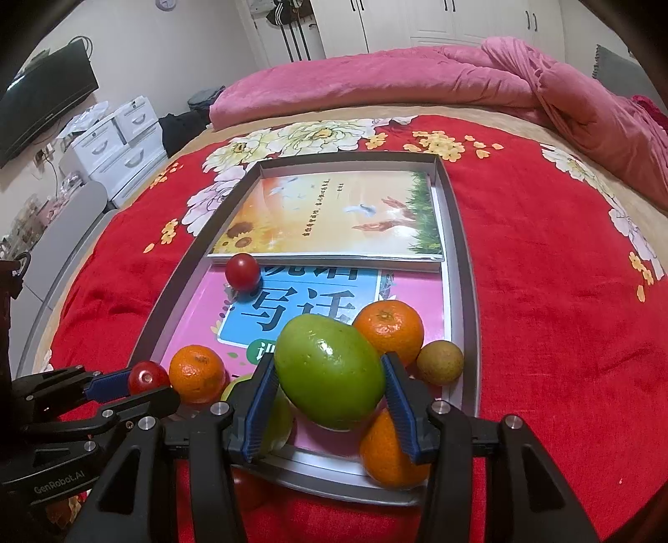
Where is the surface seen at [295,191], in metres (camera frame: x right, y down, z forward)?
(-0.039, -0.112, 0.266)

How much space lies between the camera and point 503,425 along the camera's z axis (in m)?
0.062

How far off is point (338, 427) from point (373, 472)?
28 mm

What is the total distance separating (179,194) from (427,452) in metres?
0.442

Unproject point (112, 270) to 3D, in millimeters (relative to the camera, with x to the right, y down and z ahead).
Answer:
(-316, -32, 268)

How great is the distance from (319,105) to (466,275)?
1.916ft

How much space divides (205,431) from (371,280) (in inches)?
5.92

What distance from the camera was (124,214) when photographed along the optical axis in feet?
1.204

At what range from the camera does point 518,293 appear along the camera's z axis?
0.150m

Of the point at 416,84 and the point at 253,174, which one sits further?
the point at 416,84

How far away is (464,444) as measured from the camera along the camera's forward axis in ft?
0.187

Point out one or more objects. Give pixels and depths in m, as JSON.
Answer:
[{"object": "red fruit", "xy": [250, 489], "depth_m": 0.105}, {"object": "small brownish fruit", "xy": [440, 361], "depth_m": 0.123}, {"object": "large green fruit", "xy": [329, 369], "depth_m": 0.092}]

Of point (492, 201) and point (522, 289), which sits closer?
point (522, 289)

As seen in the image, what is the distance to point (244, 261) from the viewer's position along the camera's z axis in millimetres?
189

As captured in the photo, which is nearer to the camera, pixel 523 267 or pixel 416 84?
pixel 523 267

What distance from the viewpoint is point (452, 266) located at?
172 millimetres

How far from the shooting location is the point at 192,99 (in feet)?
4.841

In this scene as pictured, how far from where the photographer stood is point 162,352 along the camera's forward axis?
0.176 metres
